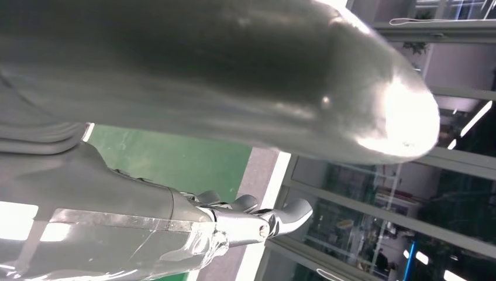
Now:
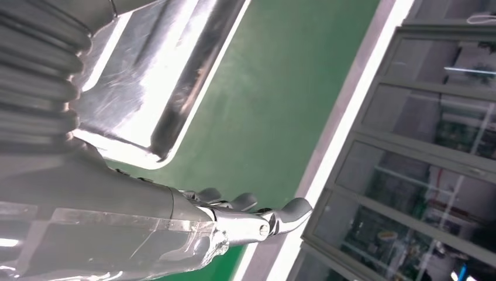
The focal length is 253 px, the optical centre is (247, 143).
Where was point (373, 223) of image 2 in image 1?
[332, 214]
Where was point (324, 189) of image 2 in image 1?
[281, 186]
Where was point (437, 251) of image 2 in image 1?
[388, 232]
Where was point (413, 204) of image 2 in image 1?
[364, 192]
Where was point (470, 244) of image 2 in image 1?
[413, 222]
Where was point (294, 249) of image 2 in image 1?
[261, 250]
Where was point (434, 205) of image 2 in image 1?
[382, 191]
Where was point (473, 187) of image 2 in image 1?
[411, 170]
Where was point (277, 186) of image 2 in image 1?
[222, 177]
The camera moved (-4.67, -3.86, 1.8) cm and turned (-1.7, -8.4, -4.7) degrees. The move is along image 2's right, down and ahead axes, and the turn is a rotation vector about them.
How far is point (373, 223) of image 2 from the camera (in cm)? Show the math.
In image 1: (332, 214)
Lens distortion: small
Without the rotation = (332, 214) rotated by (1.7, 8.4, 4.7) degrees = (368, 219)
Shift in x = 368 − 373 = -5 px, too small to triangulate
Depth by eye ≈ 249.6 cm
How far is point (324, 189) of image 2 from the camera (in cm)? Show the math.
In image 1: (281, 186)
Lens distortion: small
Without the rotation = (281, 186) rotated by (1.7, 8.4, 4.7) degrees = (316, 184)
Shift in x = 316 − 324 = -8 px, too small to triangulate
Depth by eye ≈ 279.6 cm
